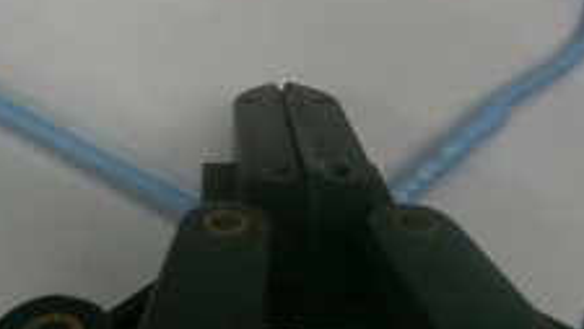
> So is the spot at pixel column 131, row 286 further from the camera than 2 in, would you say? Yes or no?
Yes.
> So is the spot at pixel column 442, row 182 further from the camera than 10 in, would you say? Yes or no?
No.
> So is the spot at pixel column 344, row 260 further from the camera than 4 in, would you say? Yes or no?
No.
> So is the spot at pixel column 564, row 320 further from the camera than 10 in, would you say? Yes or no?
No.
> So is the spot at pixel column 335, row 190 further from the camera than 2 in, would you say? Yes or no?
Yes.
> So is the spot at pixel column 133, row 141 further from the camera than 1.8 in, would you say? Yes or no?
Yes.
